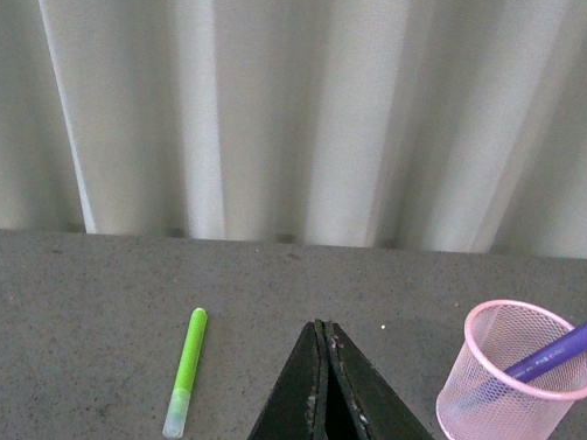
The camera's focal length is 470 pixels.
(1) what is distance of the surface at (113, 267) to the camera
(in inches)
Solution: 20.7
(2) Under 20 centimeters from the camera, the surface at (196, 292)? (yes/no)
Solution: no
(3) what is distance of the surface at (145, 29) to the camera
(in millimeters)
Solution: 473
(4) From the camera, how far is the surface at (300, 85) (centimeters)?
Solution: 50.3
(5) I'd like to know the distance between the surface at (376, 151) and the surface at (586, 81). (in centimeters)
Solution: 23.9
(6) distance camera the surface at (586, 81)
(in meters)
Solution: 0.522
